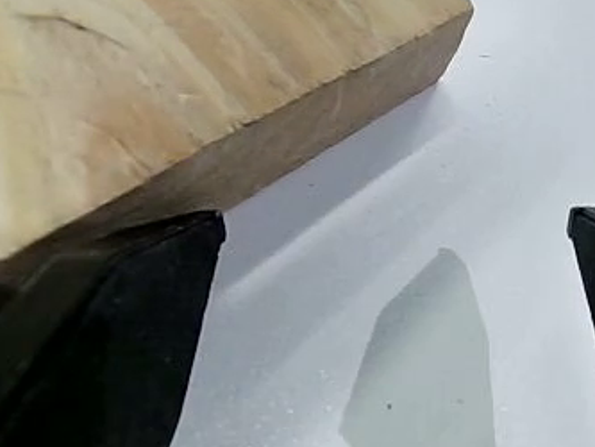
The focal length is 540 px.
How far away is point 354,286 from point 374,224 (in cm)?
1.6

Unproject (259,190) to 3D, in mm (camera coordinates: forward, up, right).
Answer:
(119, 7, -8)

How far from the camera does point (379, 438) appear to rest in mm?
98

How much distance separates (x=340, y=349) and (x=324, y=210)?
0.031m

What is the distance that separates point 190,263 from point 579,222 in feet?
0.220

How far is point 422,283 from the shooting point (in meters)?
0.115

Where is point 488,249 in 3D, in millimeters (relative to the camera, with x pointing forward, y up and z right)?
(122, -6, 45)

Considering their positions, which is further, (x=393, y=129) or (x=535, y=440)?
(x=393, y=129)

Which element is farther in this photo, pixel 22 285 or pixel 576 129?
pixel 576 129

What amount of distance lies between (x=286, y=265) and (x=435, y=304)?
0.032 metres

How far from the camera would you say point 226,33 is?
10.6cm

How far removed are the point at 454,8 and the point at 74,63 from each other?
91 millimetres

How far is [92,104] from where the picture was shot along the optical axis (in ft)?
0.296

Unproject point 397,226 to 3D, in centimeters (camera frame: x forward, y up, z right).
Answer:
(12.1, -0.1, 2.3)

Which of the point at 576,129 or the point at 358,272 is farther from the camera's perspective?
the point at 576,129

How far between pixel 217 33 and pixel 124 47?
0.68 inches

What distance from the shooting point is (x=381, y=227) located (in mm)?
119

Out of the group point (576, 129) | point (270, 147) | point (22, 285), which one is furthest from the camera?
point (576, 129)

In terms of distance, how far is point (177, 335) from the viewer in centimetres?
8.9

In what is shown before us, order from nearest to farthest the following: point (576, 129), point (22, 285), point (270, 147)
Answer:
point (22, 285), point (270, 147), point (576, 129)

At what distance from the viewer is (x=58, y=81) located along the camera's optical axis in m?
0.091

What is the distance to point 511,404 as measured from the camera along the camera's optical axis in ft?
0.347

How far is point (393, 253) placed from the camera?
0.384 ft
